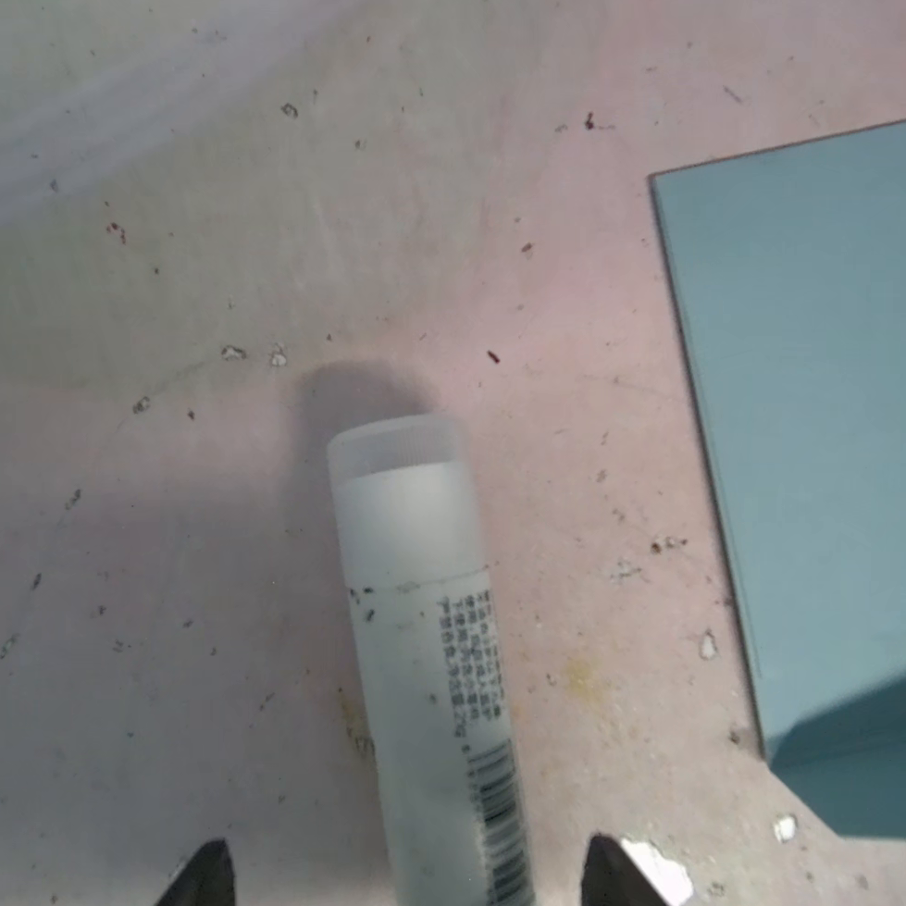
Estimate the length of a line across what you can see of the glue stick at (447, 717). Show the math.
Physical size ≈ 2.3 cm
Endpoints: (369, 730), (508, 708)
Size in pixels = √((508 - 369)² + (730 - 708)²) = 141 px
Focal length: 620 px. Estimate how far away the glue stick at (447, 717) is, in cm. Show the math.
Depth = focal length · physical size / size in pixels = 620 · 2.3 / 141 = 10.1 cm
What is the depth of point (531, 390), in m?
0.13
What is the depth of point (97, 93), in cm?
13.0
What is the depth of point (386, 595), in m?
0.10
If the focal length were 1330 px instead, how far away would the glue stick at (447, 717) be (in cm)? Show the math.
Depth = focal length · physical size / size in pixels = 1330 · 2.3 / 141 = 21.7 cm
